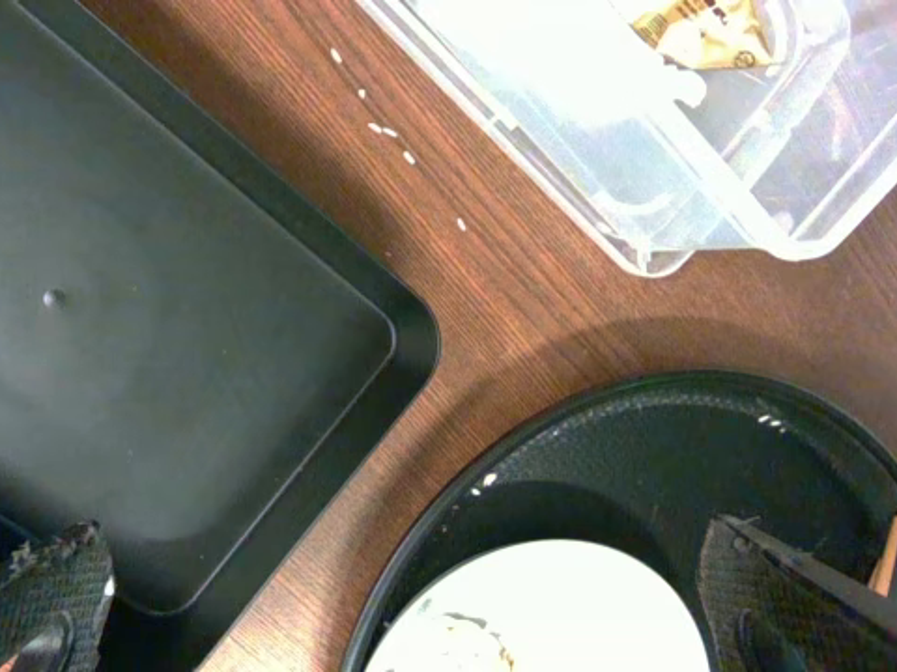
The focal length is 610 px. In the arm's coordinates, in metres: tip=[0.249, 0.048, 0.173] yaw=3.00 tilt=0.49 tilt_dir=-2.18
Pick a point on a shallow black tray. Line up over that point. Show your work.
Shallow black tray: at (170, 402)
Going straight down, the gripper lands at: (312, 403)
Offset right in the picture ≈ -0.060 m
Offset up in the picture ≈ 0.002 m
Picture right, in the arm's axes = (cos(yaw), sin(yaw)) = (cos(3.00), sin(3.00)) = (-0.990, 0.141)
Picture up, in the arm's axes = (-sin(yaw), cos(yaw)) = (-0.141, -0.990)
Move = offset right × picture right + offset up × picture up = -0.060 × (-0.990, 0.141) + 0.002 × (-0.141, -0.990) = (0.059, -0.010) m
Target = tip + move = (0.249, 0.048) + (0.059, -0.010) = (0.308, 0.038) m
Length of the move = √(0.059² + (-0.010)²) = 0.060 m
Lined up to begin with (within 0.02 m)? 0.060 ≥ 0.02, so no
